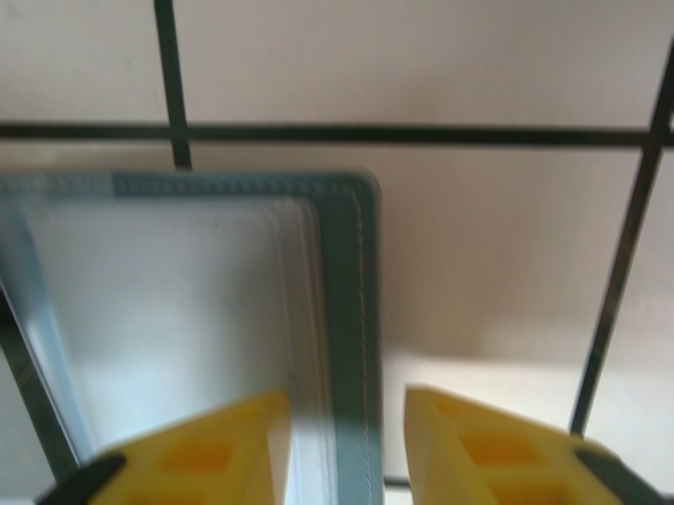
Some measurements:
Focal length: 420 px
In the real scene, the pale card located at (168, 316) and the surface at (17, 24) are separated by seven centimetres, point to point.
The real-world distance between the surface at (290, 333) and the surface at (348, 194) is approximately three centimetres.
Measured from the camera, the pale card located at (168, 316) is nine centimetres away.
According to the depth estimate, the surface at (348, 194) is eight centimetres from the camera.
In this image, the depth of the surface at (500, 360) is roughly eleven centimetres.
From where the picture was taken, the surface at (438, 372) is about eleven centimetres away.
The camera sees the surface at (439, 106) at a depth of nine centimetres.
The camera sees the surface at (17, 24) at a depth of nine centimetres.
